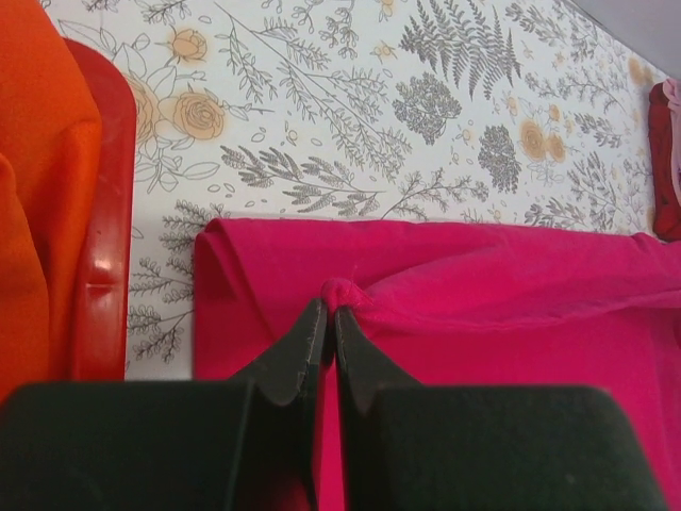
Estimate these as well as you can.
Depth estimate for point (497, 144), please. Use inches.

I'd say 14.4 in.

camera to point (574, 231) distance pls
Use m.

Estimated at 0.409 m.

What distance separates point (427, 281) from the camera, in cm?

About 27.2 cm.

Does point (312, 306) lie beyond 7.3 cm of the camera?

yes

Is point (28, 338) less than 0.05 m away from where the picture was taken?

no

